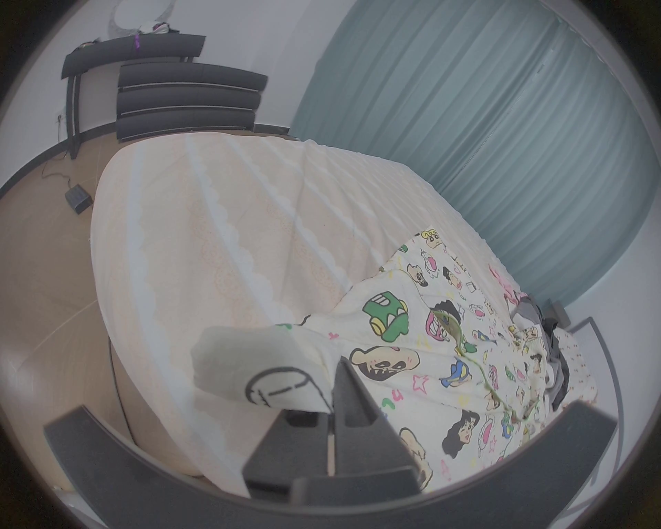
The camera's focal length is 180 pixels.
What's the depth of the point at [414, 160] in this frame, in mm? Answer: 1262 mm
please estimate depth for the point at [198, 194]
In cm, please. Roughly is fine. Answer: 15 cm
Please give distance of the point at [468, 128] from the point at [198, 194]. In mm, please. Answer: 1685 mm
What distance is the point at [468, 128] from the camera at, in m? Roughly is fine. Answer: 0.91 m
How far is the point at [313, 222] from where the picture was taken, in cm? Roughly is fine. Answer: 20 cm
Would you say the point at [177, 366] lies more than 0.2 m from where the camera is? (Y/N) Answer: N
